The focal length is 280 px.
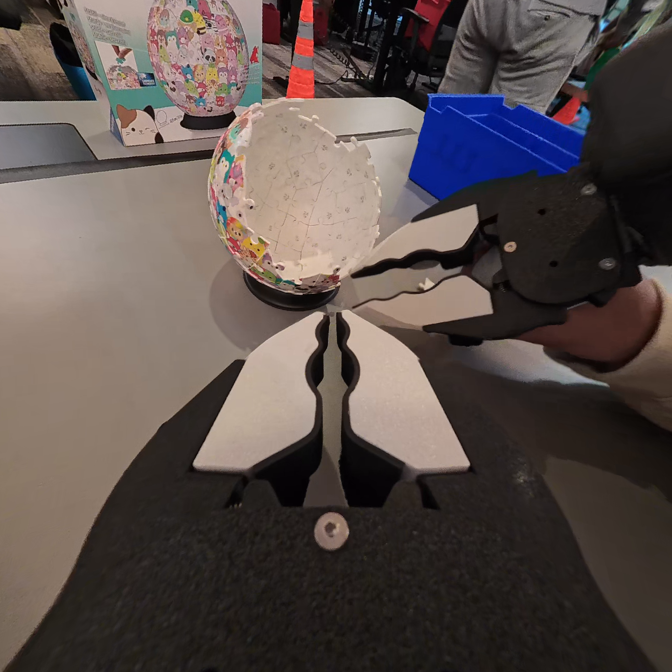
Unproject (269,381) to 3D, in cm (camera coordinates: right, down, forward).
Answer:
(-2.0, 1.4, 8.6)

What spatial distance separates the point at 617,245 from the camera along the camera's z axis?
0.441 ft

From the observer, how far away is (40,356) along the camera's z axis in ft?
0.594

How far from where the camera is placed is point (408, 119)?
0.622m

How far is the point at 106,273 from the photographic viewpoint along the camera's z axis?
0.228 meters

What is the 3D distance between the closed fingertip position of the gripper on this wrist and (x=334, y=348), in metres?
0.091

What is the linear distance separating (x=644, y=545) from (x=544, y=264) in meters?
0.209

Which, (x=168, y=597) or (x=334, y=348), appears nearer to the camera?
(x=168, y=597)

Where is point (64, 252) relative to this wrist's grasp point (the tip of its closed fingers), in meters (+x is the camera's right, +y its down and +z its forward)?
(-0.221, -0.058, 0.088)

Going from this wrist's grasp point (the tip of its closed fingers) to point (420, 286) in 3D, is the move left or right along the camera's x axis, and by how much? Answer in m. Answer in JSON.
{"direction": "right", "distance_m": 0.090}

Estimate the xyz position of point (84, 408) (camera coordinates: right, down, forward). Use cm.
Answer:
(-15.1, 4.4, 16.9)

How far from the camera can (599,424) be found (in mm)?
242

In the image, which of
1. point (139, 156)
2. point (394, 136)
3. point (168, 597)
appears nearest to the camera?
point (168, 597)

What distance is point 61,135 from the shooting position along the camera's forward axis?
0.323 m

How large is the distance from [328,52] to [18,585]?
16.555 feet

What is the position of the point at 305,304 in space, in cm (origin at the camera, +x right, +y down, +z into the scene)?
(-2.7, -2.7, 24.4)

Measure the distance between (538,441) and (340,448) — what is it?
0.159m

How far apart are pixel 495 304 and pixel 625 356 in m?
0.107

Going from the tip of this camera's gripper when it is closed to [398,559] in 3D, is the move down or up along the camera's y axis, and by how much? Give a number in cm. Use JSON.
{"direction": "down", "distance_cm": 4.6}

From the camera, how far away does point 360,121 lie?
551mm

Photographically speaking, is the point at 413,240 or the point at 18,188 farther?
the point at 18,188

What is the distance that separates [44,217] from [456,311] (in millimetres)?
350

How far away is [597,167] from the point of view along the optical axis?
8.4cm

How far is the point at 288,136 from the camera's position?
202 millimetres

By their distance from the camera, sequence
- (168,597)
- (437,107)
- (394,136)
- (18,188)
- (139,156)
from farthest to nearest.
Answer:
(394,136) > (437,107) > (139,156) > (18,188) > (168,597)

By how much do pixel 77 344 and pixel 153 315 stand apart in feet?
0.159
